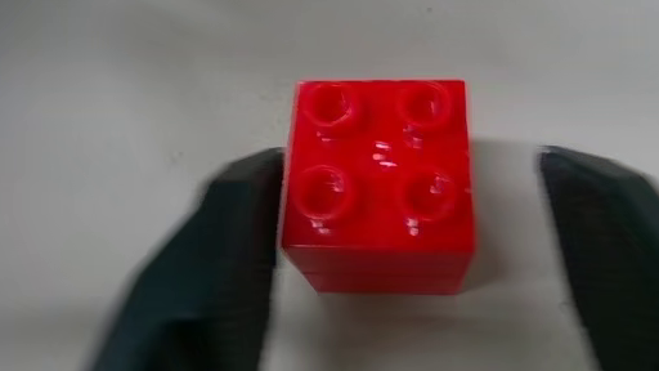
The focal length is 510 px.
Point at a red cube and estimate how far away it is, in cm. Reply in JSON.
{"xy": [379, 220], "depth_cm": 8.5}
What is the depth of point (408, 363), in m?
0.102
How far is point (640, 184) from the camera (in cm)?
7.7
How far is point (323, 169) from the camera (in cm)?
8.8
